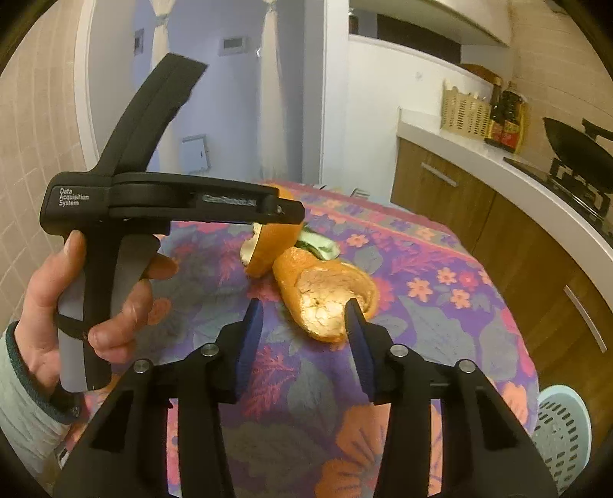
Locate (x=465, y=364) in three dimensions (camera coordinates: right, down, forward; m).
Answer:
(0.057, 0.041, 0.062)

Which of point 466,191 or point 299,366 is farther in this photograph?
point 466,191

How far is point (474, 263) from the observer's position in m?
0.249

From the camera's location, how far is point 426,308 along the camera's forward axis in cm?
20.4

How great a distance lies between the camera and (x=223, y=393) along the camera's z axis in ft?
0.197

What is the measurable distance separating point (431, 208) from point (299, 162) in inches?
25.20

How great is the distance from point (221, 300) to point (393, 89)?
2.308 feet

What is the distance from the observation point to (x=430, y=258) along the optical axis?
0.262m

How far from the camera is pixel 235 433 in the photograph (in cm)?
12.1

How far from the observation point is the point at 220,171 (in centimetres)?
198.7

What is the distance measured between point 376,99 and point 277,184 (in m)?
0.421

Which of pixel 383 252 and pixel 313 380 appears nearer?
pixel 313 380

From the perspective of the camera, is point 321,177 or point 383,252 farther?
point 321,177

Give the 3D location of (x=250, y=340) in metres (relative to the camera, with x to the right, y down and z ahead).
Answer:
(-0.023, 0.038, 0.093)

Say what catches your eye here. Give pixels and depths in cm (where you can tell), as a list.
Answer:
- upright peel [272, 245]: 19.9 cm
- green scrap [320, 245]: 26.3 cm
- pale blue perforated basket [561, 429]

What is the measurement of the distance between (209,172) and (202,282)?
2.024 meters

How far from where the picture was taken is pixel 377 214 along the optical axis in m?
0.344

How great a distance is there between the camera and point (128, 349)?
107 mm
